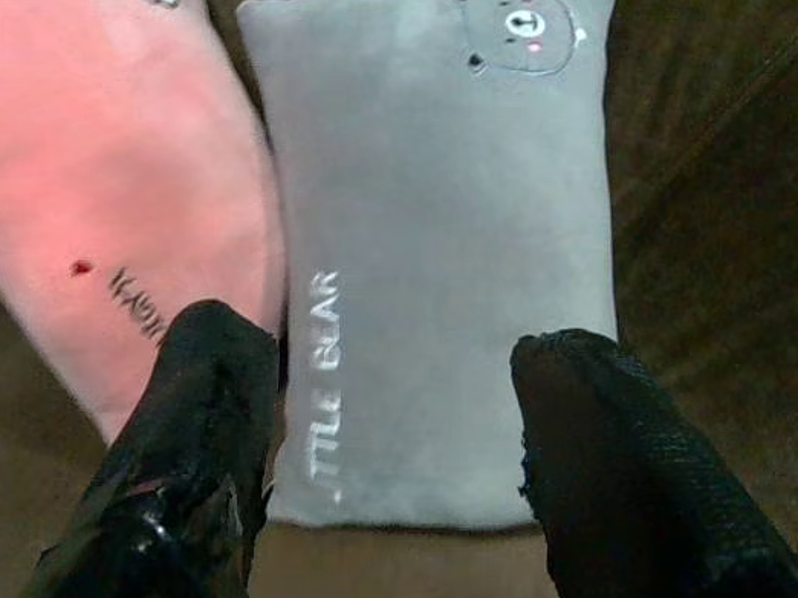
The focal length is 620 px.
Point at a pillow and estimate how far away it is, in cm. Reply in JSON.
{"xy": [433, 103], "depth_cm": 37.0}
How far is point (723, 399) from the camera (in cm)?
39.6
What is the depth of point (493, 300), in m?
0.365
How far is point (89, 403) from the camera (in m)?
0.394
